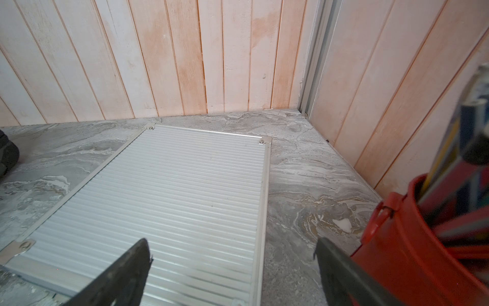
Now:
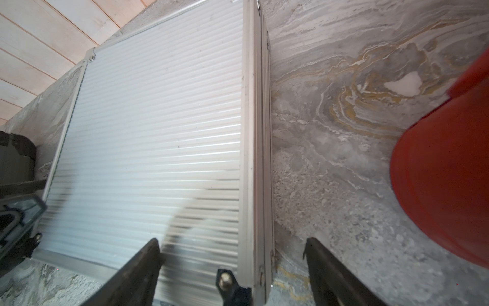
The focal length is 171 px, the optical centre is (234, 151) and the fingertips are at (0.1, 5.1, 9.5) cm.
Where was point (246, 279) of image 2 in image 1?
out of view
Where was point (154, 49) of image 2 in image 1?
[204, 144]
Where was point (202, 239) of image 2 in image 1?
[213, 273]
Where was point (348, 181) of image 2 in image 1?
[314, 279]
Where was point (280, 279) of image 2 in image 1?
out of view
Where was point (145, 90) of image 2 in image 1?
[191, 163]
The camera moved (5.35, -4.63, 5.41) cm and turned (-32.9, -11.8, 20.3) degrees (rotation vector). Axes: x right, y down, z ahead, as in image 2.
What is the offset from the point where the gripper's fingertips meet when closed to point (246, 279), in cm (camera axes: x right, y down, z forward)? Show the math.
Match in image 1: out of view, so can't triangulate
Depth by eye ≈ 7.7 cm
Right of the camera ≈ 0.5 cm
Down from the camera ≈ 5.4 cm
From the fingertips = (right, down, depth) - fingertips = (0.5, 5.4, 7.7) - (0.1, 5.1, 9.5) = (0.4, 0.3, -1.8) cm
Is that point where the fingertips would close? yes
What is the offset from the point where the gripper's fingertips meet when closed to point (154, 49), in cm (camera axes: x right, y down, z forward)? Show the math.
Match in image 1: (204, 144)
Lens distortion: small
Without the rotation = (204, 144) rotated by (32.9, 11.8, -20.3) degrees = (217, 41)
Parallax in x = 217 - 154 = 63 px
Pixels from centre = 217 - 234 = -17 px
Depth = (focal length · move right - pixels from centre · move ahead) / parallax = (171 · 5.35 - (-17) · 5.41) / 63 = (914.85 - (-91.97)) / 63 = 1006.82 / 63 = 16.0 cm
Right of the camera ≈ -7.5 cm
Down from the camera ≈ -8.8 cm
From the fingertips = (right, down, depth) - fingertips = (-7.5, -8.8, 16.0) - (0.1, 5.1, 9.5) = (-7.6, -13.9, 6.5) cm
Is that point where the fingertips would close? no
